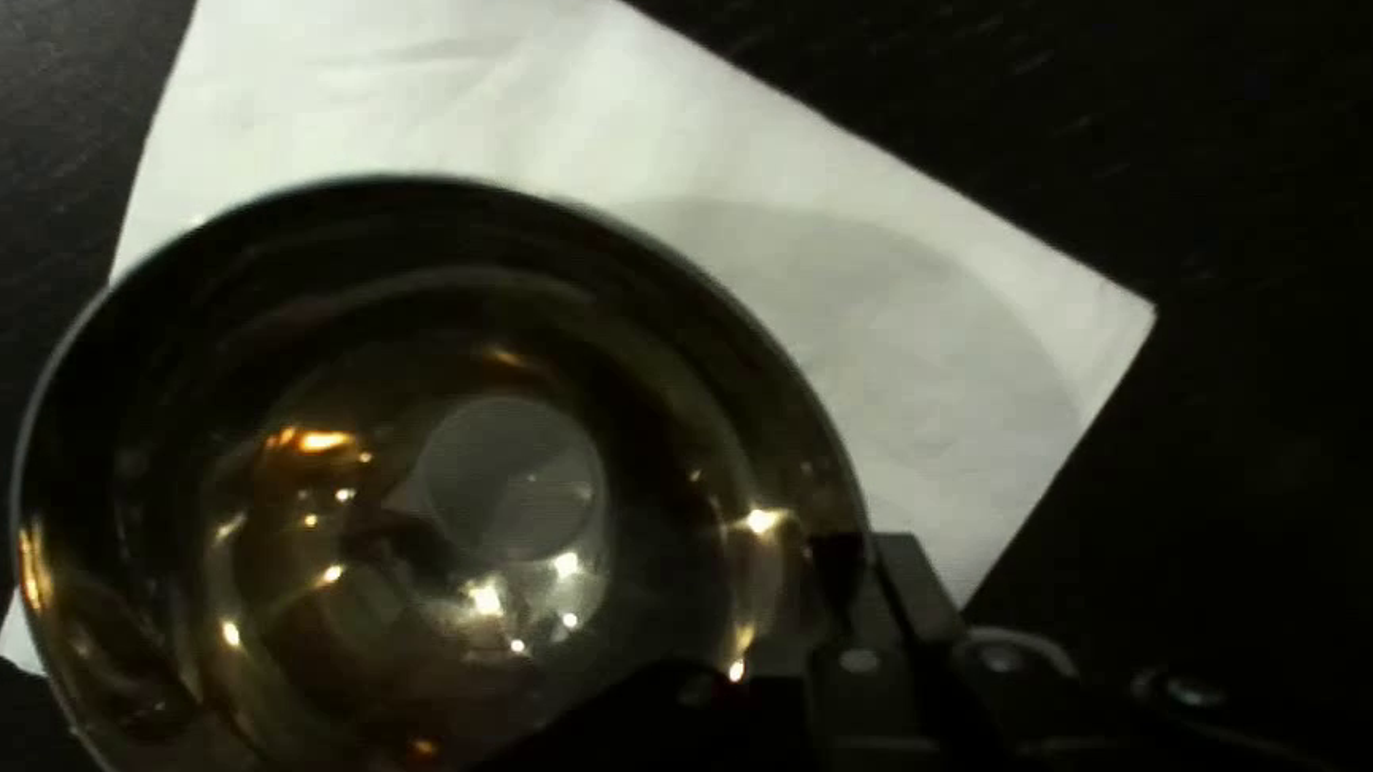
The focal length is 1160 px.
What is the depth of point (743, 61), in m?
0.189
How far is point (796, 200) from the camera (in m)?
0.196
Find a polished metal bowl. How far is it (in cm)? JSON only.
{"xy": [316, 544], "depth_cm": 20.1}
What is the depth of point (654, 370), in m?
0.186
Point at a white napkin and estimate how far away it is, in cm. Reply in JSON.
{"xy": [381, 65], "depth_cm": 19.3}
